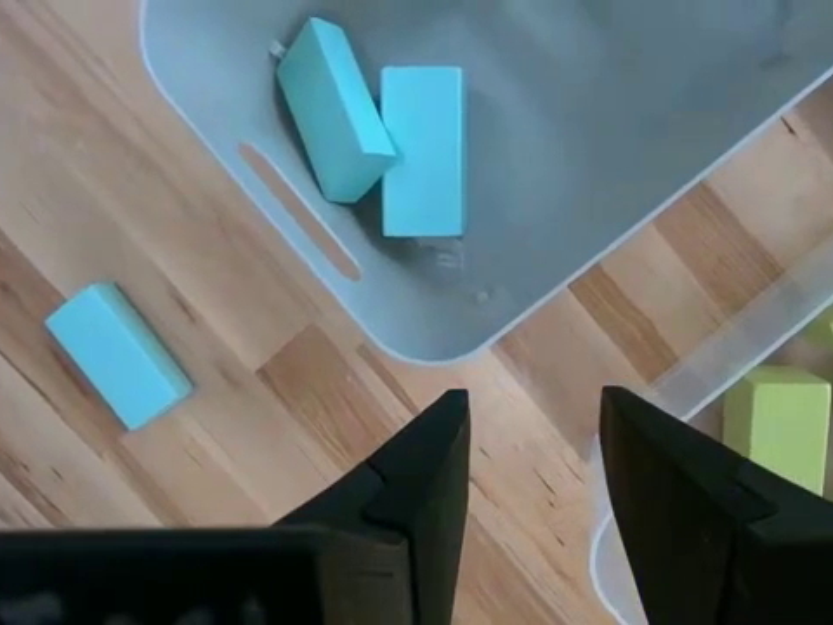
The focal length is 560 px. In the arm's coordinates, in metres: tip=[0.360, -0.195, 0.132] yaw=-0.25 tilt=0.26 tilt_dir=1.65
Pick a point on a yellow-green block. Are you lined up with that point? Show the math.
Yellow-green block: at (780, 400)
Where the gripper would land: (539, 319)
Error right in the image ≈ 0.092 m
Error up in the image ≈ -0.025 m
Image right, in the arm's axes = (cos(yaw), sin(yaw)) = (cos(-0.25), sin(-0.25)) = (0.969, -0.247)
Image up, in the arm's axes = (-sin(yaw), cos(yaw)) = (0.247, 0.969)
Move = error right × image right + error up × image up = 0.092 × (0.969, -0.247) + (-0.025) × (0.247, 0.969) = (0.083, -0.047) m
New position = tip + move = (0.360, -0.195) + (0.083, -0.047) = (0.443, -0.242) m
Distance to move = √(0.083² + (-0.047)²) = 0.095 m
Lined up (within 0.02 m)? 0.095 ≥ 0.02, so no
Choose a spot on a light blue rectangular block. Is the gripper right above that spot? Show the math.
Light blue rectangular block: at (420, 89)
Where the gripper would land: (539, 319)
Error right in the image ≈ -0.043 m
Error up in the image ≈ 0.088 m
Image right, in the arm's axes = (cos(yaw), sin(yaw)) = (cos(-0.25), sin(-0.25)) = (0.969, -0.247)
Image up, in the arm's axes = (-sin(yaw), cos(yaw)) = (0.247, 0.969)
Move = error right × image right + error up × image up = -0.043 × (0.969, -0.247) + 0.088 × (0.247, 0.969) = (-0.020, 0.096) m
New position = tip + move = (0.360, -0.195) + (-0.020, 0.096) = (0.340, -0.099) m
Distance to move = √((-0.020)² + 0.096²) = 0.098 m
Lined up (within 0.02 m)? 0.098 ≥ 0.02, so no
